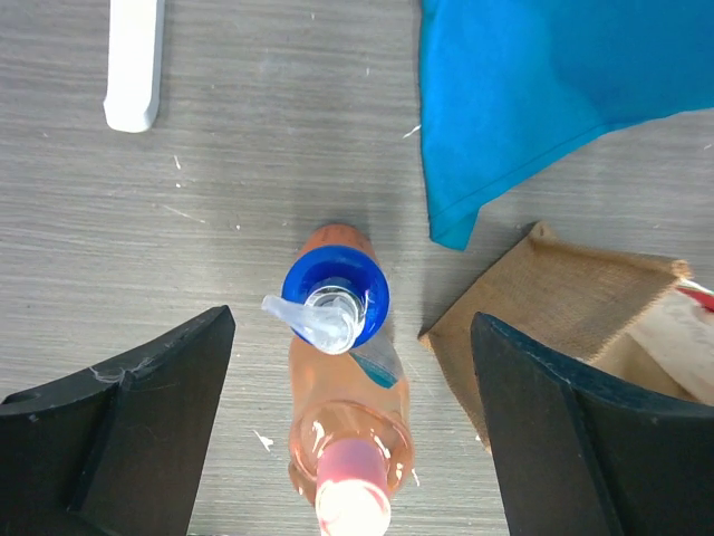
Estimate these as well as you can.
<question>How deep is the teal garment near 527,78 relative to the fingertips, in the gripper's pointing direction?</question>
<answer>23.7 centimetres</answer>
<question>how far is the orange bottle near 350,440 away from the gripper tips</question>
<answer>7.0 centimetres</answer>
